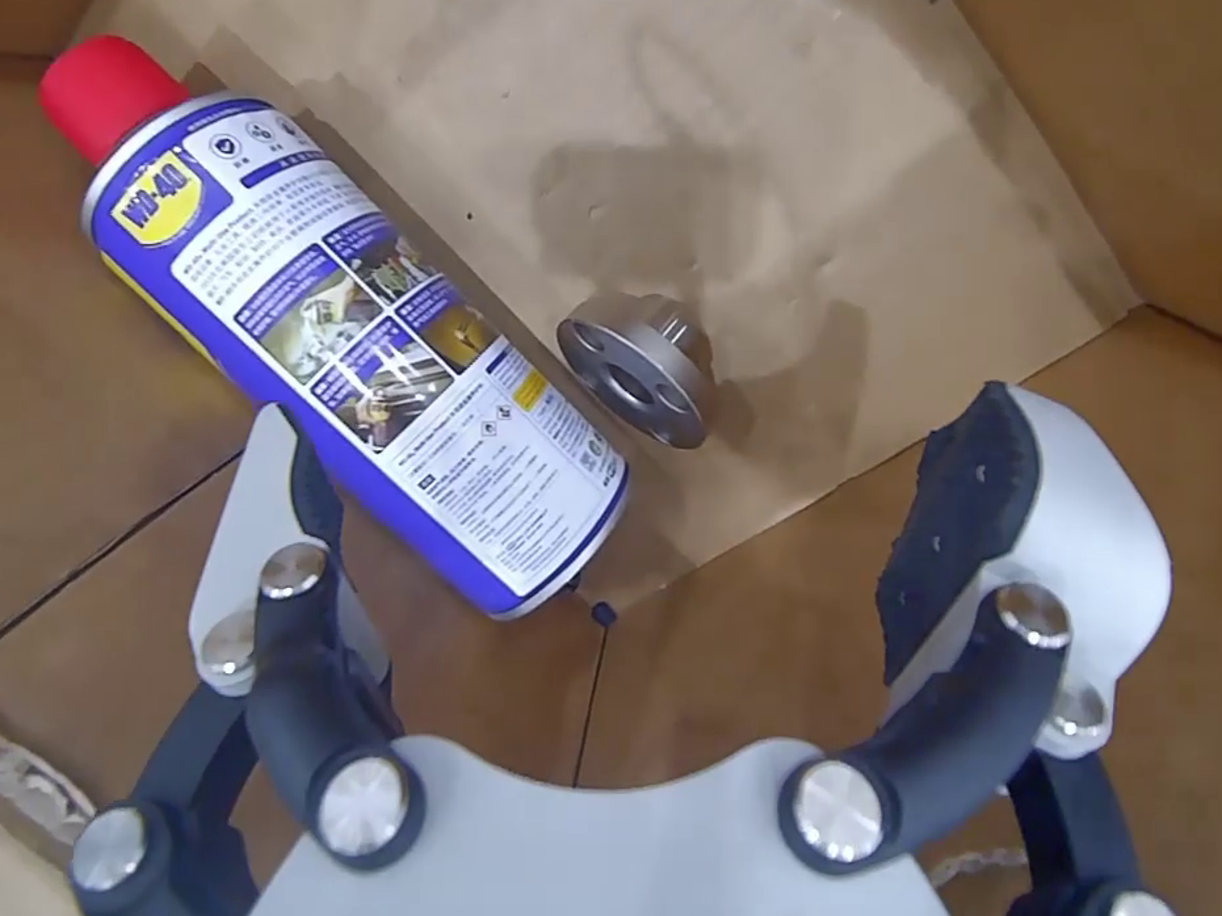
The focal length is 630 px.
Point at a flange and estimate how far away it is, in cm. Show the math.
Pixel: (638, 375)
Edges: (588, 300), (707, 419)
Apparent span = √((707 - 588)² + (419 - 300)²) = 168 px
Actual span ≈ 5.0 cm
Depth = focal length × actual span / apparent span = 630 × 5.0 / 168 = 18.8 cm
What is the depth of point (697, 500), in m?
0.230
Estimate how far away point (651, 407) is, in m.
0.188
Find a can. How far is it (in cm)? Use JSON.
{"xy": [337, 326], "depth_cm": 15.6}
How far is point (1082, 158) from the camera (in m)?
0.155
